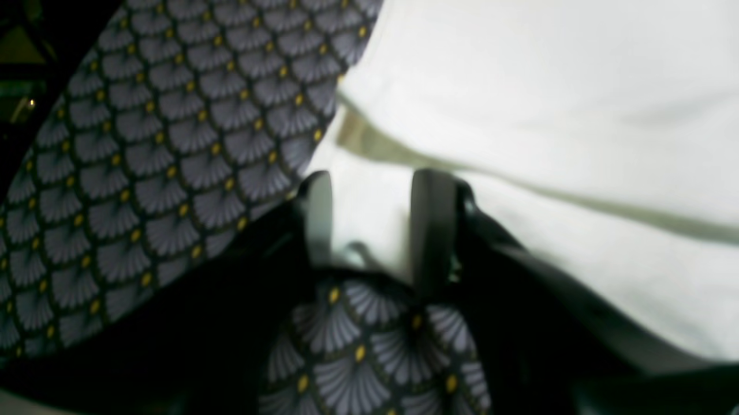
Distance (pixel [96, 59], pixel [298, 138]) (centimeters): 18.0
pixel [633, 27] z-depth (centimeters): 17.6
measured depth of pixel [709, 127] (centimeters): 15.0
estimated depth of pixel [298, 138] (centimeters): 18.1
nearer item, pixel [664, 100] vs pixel [309, 39]: pixel [664, 100]
dist pixel [664, 100] to pixel [709, 127] (centimeters): 2.4
camera depth of pixel [194, 18] (centimeters): 22.8
lens-to-pixel [96, 59] distance (centimeters): 22.7
